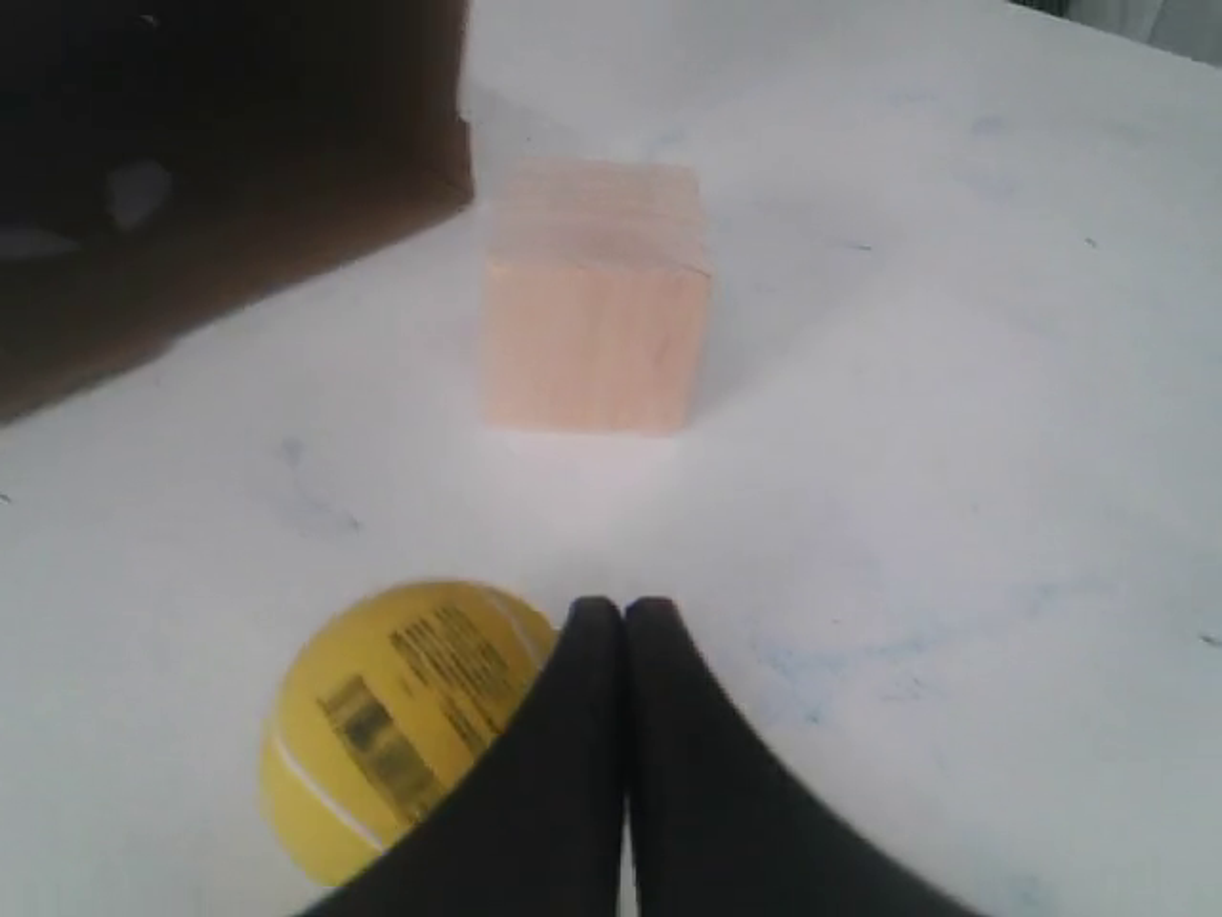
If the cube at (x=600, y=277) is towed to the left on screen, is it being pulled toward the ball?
yes
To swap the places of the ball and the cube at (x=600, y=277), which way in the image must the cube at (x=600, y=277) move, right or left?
left
